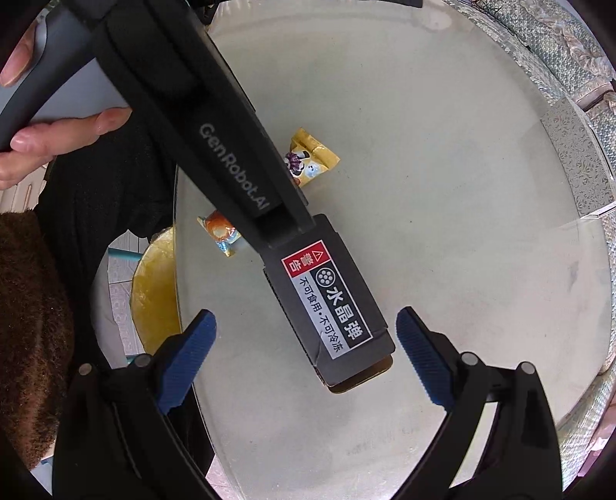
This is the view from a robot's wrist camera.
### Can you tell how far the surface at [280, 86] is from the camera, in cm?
The surface at [280, 86] sits about 20.9 centimeters away.

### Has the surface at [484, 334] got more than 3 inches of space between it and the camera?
yes

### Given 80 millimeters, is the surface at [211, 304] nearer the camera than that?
no

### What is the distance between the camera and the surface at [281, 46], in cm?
22.9 centimeters from the camera.

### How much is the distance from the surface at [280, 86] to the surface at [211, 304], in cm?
Somewhere around 22.4 centimeters.

